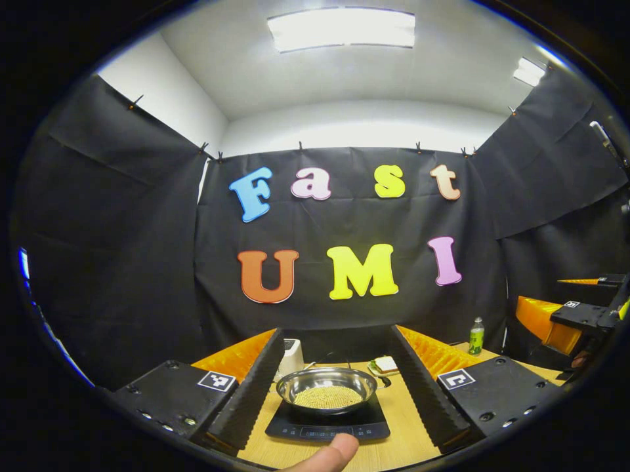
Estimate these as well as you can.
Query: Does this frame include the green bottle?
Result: yes
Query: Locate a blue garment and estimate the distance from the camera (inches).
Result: I don't see any blue garment in this image.
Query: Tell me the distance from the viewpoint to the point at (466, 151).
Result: 47.4 inches
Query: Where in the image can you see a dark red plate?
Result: I can't find the dark red plate in this picture.
